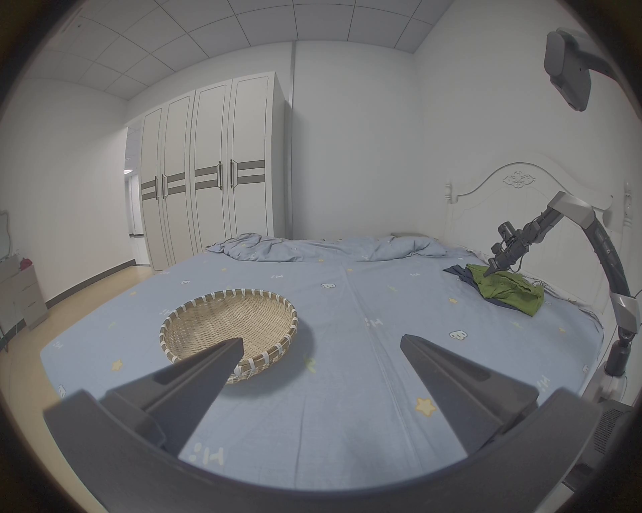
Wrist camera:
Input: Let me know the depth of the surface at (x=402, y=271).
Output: The surface at (x=402, y=271) appears at a camera distance of 2.5 feet.
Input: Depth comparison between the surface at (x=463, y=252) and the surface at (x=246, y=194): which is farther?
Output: Of the two, the surface at (x=463, y=252) and the surface at (x=246, y=194), the farther is the surface at (x=246, y=194).
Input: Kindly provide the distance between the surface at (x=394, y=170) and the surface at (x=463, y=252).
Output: The surface at (x=394, y=170) and the surface at (x=463, y=252) are 3.9 feet apart.
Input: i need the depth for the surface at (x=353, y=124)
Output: Along the camera's viewing axis, the surface at (x=353, y=124) is 5.2 feet out.
